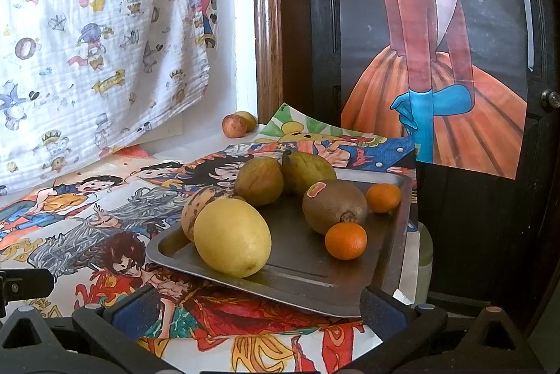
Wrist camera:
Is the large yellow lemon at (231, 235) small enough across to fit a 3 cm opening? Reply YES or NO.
NO.
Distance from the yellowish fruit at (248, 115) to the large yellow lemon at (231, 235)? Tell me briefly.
roughly 63 cm
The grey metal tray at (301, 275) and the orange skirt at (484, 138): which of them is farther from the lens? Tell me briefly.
The orange skirt is the more distant one.
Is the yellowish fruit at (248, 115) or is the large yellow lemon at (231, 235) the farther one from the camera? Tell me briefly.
Probably the yellowish fruit.
